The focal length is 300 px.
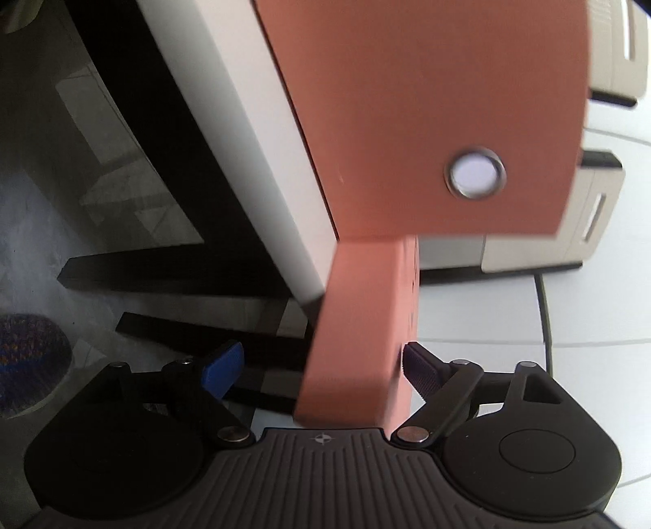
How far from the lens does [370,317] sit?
0.440 feet

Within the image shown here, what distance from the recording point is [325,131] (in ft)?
0.385

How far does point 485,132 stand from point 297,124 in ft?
0.259

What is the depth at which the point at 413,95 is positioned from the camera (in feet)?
0.324

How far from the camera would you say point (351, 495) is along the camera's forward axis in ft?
0.140

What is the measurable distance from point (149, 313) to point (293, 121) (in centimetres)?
49.9

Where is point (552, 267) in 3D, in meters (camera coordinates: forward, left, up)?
(0.592, -0.562, 0.014)

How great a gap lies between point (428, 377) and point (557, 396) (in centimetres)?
5.4

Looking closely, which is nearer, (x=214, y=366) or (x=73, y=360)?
(x=214, y=366)

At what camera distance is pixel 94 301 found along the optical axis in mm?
391

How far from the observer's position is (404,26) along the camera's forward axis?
0.256 feet

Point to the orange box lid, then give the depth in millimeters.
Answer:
(361, 325), 132 millimeters

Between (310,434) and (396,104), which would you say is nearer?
(310,434)

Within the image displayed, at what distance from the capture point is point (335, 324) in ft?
0.444

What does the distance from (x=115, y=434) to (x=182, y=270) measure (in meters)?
0.191

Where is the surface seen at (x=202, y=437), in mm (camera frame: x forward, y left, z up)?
(60, 29, -39)

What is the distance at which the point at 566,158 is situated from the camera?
0.323 feet

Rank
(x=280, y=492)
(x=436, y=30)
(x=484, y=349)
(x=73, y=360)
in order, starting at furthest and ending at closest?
(x=484, y=349), (x=73, y=360), (x=436, y=30), (x=280, y=492)
